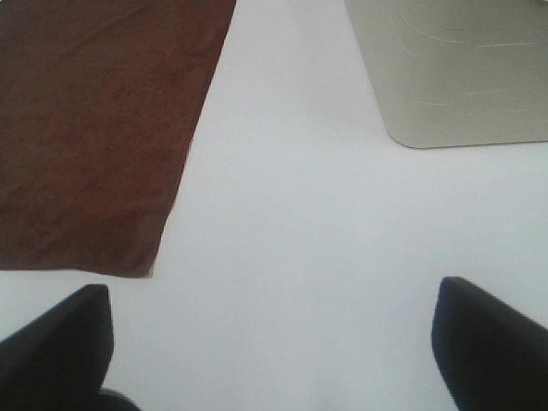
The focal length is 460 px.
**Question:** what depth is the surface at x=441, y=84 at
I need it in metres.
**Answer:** 0.412

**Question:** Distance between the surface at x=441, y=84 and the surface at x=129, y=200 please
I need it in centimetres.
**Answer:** 30.4

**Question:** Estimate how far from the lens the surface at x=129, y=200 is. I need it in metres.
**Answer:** 0.437

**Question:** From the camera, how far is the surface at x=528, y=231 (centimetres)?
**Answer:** 42.8

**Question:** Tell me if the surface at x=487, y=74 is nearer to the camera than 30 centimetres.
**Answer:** No.

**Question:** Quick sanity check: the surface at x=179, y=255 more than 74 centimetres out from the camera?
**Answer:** No.

